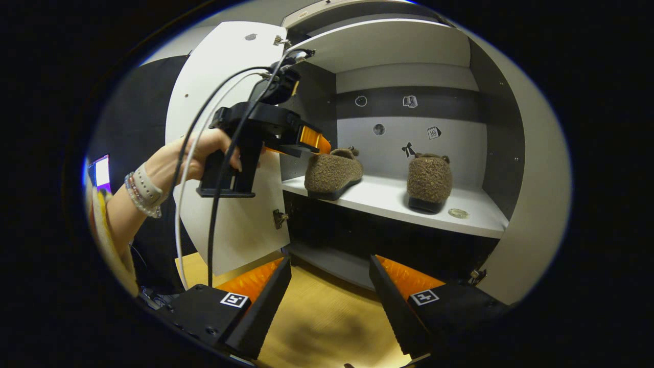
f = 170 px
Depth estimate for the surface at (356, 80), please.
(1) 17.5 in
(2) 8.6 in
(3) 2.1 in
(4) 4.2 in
1
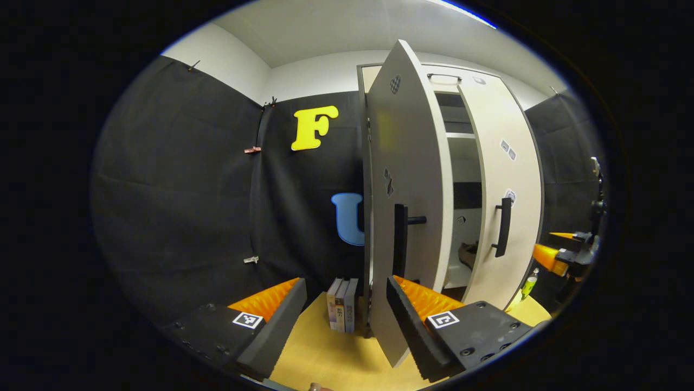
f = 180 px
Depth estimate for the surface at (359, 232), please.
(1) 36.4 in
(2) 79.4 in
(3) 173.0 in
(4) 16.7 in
1
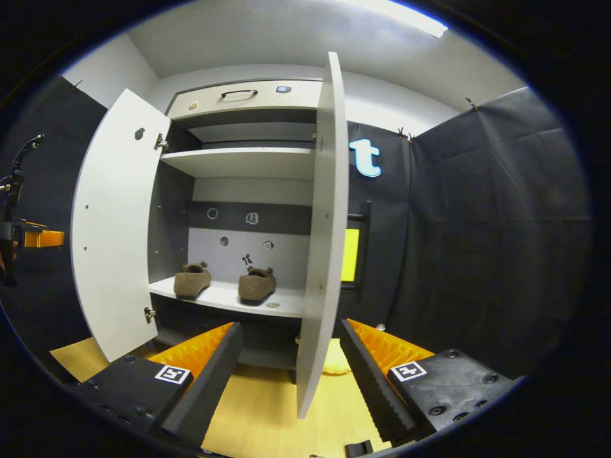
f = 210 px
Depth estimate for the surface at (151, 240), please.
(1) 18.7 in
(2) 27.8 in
1
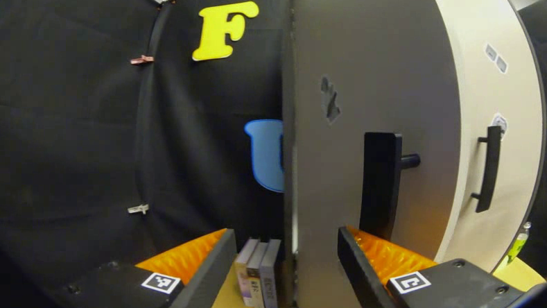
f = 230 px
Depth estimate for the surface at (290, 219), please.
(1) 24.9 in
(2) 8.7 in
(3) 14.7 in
3
